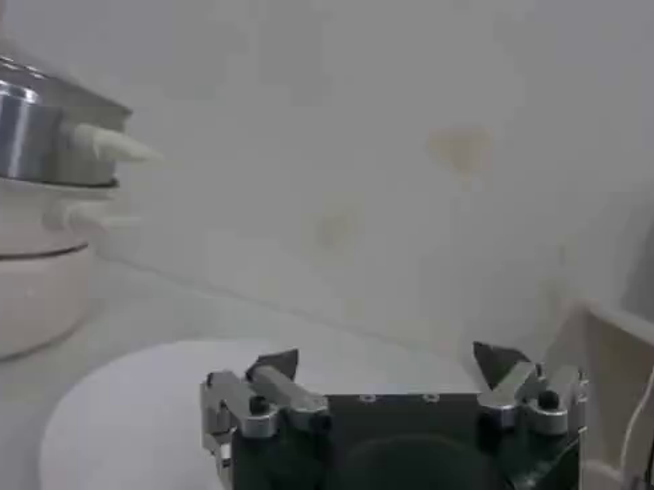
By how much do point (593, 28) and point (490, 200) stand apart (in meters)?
0.292

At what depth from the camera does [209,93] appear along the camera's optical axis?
0.660 meters

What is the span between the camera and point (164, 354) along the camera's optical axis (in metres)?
0.390

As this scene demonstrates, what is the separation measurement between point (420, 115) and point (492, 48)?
0.143 m

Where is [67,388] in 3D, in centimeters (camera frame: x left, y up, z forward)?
(20.2, -11.2, 35.5)

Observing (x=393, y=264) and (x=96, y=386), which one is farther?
(x=393, y=264)

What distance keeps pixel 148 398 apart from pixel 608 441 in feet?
1.788

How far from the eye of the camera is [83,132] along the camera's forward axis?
13.98 inches

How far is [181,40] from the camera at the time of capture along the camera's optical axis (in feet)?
2.145

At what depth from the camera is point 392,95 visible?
0.641m

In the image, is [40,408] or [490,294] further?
[490,294]

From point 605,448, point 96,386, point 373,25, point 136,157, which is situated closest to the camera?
point 96,386

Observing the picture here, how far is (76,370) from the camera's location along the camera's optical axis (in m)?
0.383

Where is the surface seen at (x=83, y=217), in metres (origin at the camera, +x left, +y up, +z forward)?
(0.190, 0.021, 0.359)

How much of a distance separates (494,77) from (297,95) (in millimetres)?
294

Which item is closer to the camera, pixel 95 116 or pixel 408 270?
pixel 95 116

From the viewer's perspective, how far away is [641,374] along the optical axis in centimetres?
48.8

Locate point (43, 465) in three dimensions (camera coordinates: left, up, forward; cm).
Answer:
(14.8, -11.5, 23.8)

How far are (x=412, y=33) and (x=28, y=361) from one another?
60.2 centimetres

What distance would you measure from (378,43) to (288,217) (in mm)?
289

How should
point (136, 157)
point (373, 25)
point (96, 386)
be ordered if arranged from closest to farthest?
point (96, 386) → point (136, 157) → point (373, 25)

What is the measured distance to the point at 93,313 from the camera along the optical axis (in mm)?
500

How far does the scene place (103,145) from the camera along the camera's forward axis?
1.166ft
